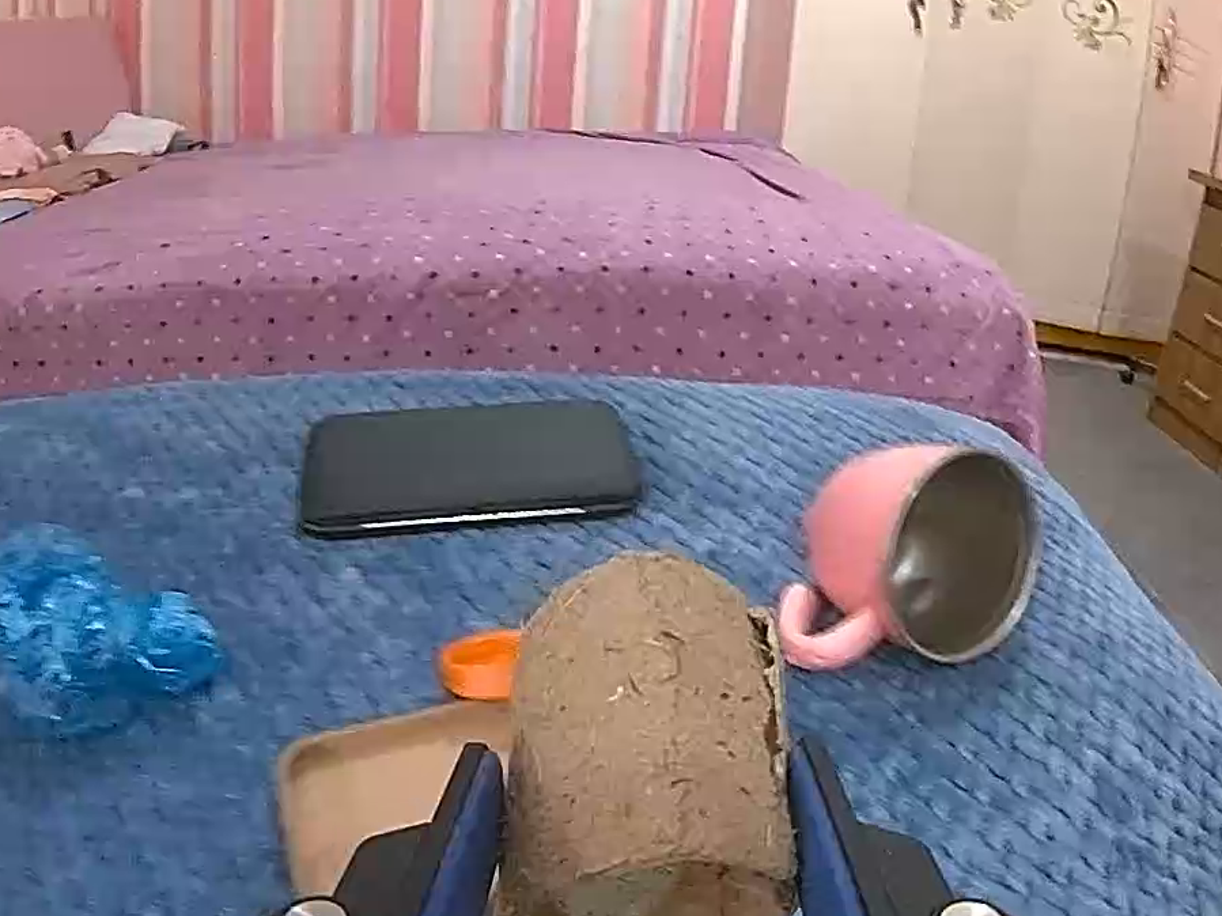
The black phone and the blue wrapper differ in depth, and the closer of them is the blue wrapper.
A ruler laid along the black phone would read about 153mm.
